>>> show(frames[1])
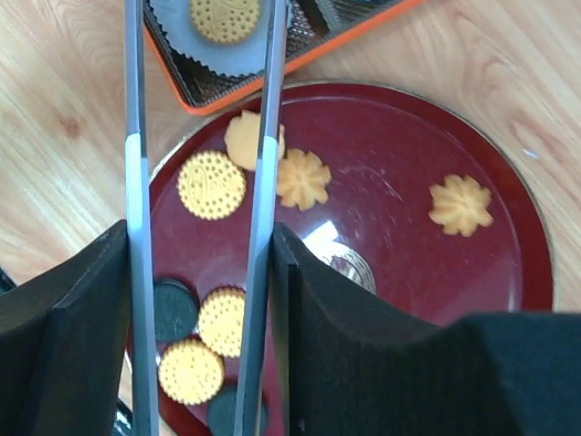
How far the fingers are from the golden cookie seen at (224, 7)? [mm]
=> 216
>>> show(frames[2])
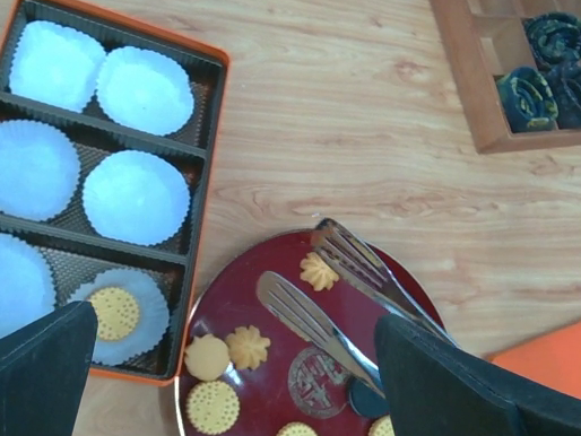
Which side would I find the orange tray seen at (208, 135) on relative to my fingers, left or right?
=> left
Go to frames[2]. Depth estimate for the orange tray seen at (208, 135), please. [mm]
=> 461
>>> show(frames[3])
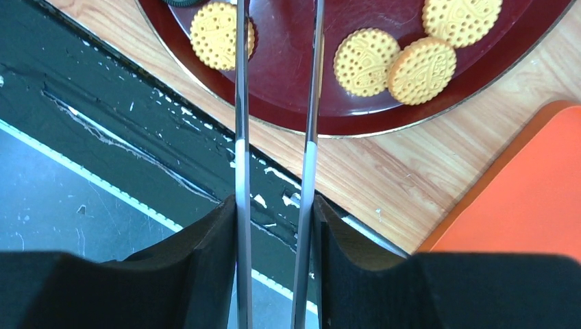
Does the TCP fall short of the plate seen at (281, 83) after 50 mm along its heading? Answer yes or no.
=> yes
